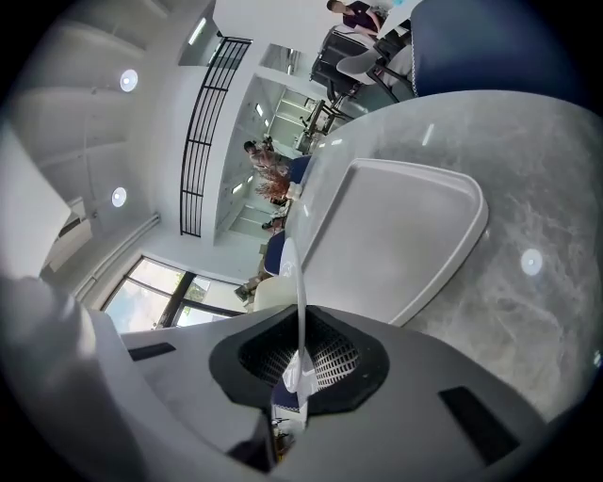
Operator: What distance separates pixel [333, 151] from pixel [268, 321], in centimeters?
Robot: 58.1cm
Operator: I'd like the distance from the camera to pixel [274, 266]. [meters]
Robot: 0.796m
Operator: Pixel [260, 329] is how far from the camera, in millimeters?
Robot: 66mm
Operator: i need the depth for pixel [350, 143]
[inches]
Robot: 14.8in
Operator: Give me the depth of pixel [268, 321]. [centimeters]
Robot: 7.5cm
